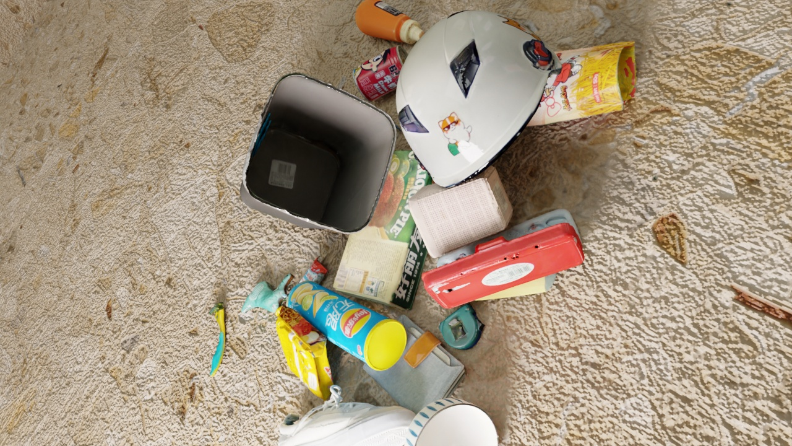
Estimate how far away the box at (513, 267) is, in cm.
74.2
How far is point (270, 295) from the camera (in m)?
0.968
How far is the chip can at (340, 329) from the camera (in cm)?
83.7
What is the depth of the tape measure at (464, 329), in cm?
77.7
